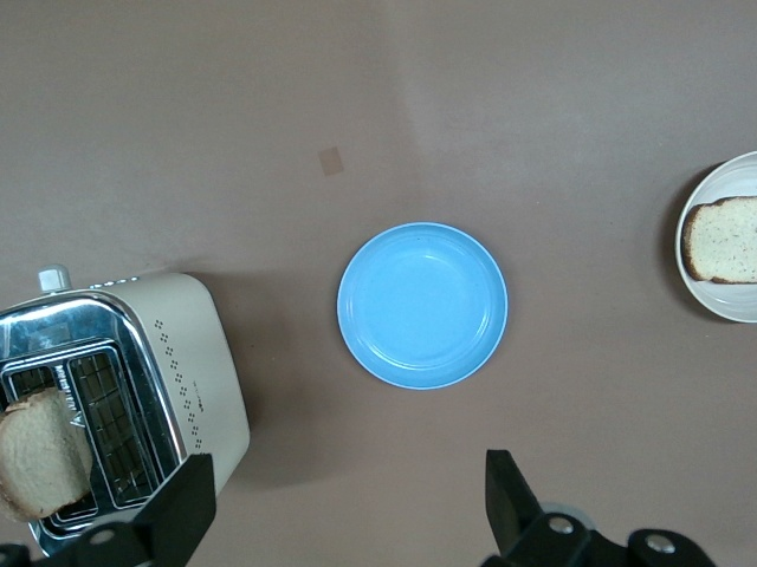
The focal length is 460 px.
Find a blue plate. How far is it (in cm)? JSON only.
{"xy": [421, 301], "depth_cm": 54.8}
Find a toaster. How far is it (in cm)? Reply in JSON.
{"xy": [135, 349], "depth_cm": 38.2}
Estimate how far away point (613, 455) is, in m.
0.580
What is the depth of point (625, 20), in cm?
51.4
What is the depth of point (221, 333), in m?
0.539
